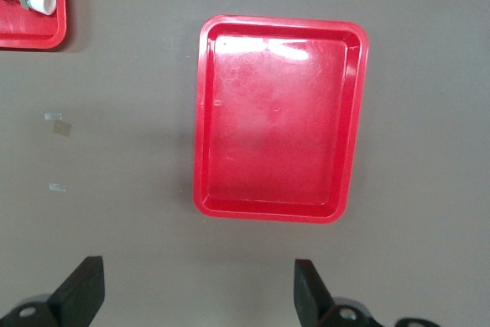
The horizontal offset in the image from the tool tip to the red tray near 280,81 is 11.0 cm right.
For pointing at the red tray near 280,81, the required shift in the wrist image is up.
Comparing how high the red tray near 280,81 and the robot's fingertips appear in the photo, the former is higher.
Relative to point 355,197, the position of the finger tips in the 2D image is lower.
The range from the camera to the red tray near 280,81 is 54.2 cm.
